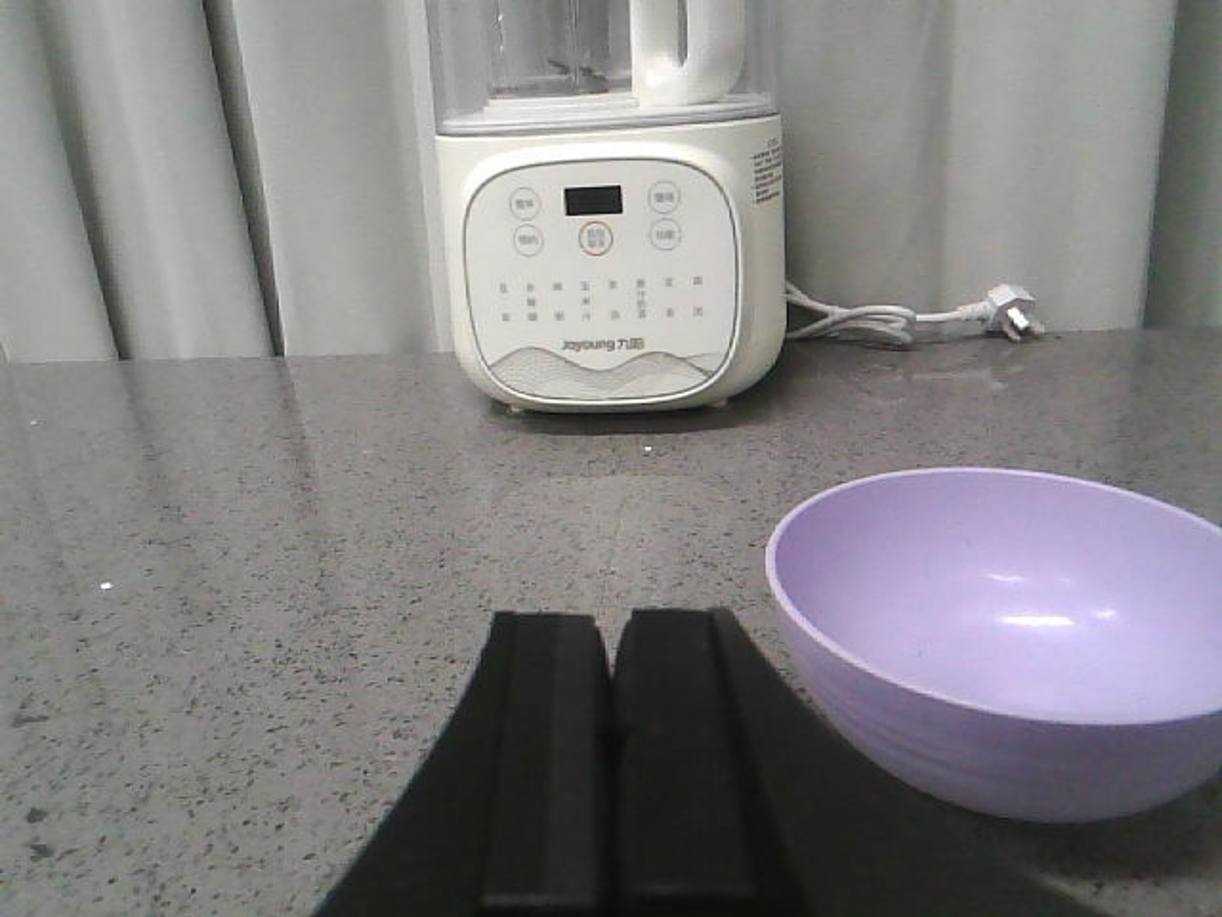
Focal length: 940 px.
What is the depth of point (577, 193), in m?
0.488
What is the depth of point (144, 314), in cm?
77.0
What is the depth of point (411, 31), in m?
0.662
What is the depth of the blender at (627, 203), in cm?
52.0
